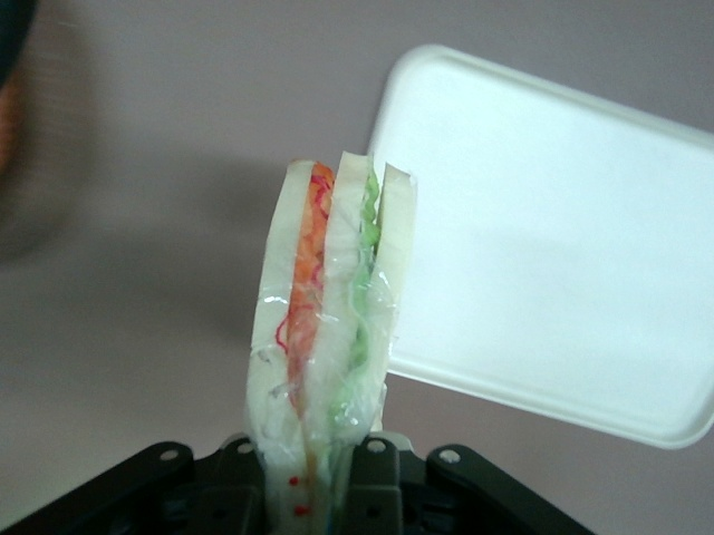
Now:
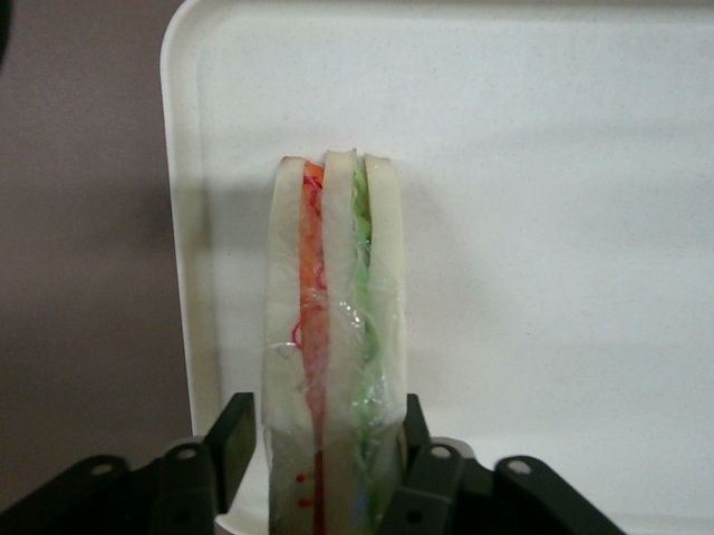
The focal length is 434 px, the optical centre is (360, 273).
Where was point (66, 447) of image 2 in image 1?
[246, 280]
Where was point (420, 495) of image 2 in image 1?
on the gripper
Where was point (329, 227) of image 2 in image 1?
moved
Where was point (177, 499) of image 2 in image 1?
on the gripper
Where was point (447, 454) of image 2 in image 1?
on the gripper
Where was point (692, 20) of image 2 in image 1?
[656, 140]
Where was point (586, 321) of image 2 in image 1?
[565, 279]
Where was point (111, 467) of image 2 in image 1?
on the gripper
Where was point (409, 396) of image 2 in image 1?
on the gripper
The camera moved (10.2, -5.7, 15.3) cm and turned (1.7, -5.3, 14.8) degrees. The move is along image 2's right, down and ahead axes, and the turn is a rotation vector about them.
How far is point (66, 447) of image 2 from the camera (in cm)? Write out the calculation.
Same point in image 1: (246, 280)
Lens distortion: small
With the camera's turn undone = (246, 280) rotated by (-1.7, 5.3, -14.8) degrees = (294, 316)
Disparity in x = 294 - 66 = 228 px
Pixels from centre = 294 - 360 = -66 px
Depth = (focal length * move right - pixels from centre * move ahead) / disparity = (434 * 10.2 - (-66) * 15.3) / 228 = (4426.8 - (-1009.8)) / 228 = 5436.6 / 228 = 23.8 cm
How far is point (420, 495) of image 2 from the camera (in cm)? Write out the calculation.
Same point in image 1: it moves with the camera, so can't triangulate
Estimated depth ~ 9.1 cm
